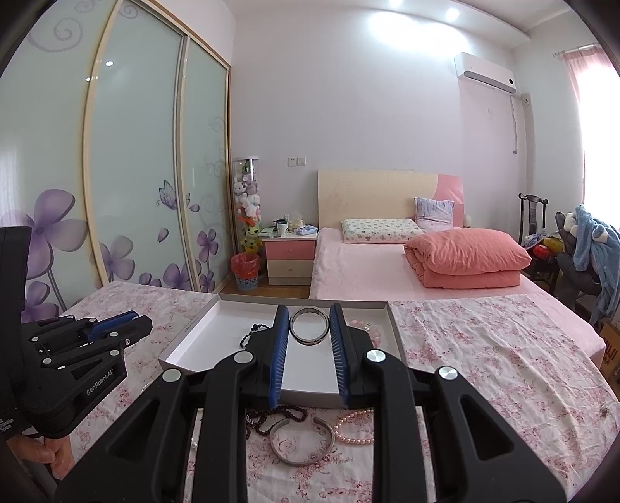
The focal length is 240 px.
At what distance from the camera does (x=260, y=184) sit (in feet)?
7.446

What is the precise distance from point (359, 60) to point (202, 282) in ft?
8.389

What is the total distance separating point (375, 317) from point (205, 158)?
1.902 meters

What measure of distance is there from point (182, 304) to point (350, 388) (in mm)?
500

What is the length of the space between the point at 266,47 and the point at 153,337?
2.726 meters

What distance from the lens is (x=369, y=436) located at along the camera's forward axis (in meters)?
0.192

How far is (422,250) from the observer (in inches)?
47.44

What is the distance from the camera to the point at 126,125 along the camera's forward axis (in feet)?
2.815

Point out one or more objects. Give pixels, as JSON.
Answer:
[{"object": "metal ring", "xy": [309, 326]}]

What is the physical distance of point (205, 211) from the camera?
6.033 ft

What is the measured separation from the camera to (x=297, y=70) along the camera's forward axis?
1.884 m

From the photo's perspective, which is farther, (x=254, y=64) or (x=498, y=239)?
(x=254, y=64)

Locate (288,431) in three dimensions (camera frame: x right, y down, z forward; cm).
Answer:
(-2.3, 19.6, 20.4)

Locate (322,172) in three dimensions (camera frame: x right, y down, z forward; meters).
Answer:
(0.116, -0.727, 2.131)

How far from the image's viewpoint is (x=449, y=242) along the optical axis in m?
1.110

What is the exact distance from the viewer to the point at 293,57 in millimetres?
1834

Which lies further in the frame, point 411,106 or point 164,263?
point 411,106

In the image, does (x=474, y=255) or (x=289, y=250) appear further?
(x=289, y=250)
